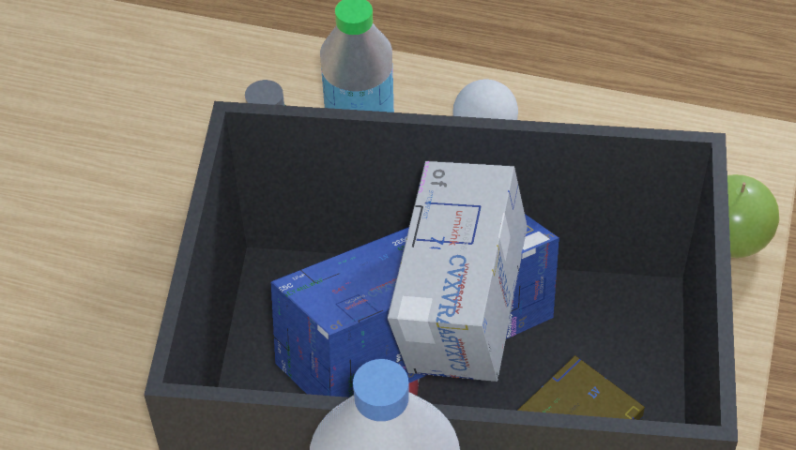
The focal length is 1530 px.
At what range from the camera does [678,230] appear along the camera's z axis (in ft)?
3.93

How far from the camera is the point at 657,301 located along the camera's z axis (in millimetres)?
1233

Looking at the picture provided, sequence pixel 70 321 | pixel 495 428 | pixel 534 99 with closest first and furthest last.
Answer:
1. pixel 495 428
2. pixel 70 321
3. pixel 534 99

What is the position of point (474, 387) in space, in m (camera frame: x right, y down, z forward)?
(0.059, 0.126, 1.186)

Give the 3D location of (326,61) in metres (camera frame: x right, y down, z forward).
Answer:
(-0.059, -0.134, 1.255)

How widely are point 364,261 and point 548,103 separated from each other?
35.5 cm

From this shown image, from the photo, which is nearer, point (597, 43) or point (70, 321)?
point (70, 321)

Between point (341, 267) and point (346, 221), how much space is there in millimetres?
159

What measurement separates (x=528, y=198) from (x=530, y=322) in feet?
0.35

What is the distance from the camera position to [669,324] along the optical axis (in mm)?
1219

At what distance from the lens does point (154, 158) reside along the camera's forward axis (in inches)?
52.80

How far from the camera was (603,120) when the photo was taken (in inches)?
53.52

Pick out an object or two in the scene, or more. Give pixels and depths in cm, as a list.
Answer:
- bottle (357, 62): 124.2 cm

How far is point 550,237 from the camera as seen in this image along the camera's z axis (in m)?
1.11

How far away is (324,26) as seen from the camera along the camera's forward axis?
2.38 meters

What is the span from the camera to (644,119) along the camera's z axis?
135.9 cm

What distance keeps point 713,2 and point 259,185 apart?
137.6 centimetres

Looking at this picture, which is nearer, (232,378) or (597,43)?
(232,378)
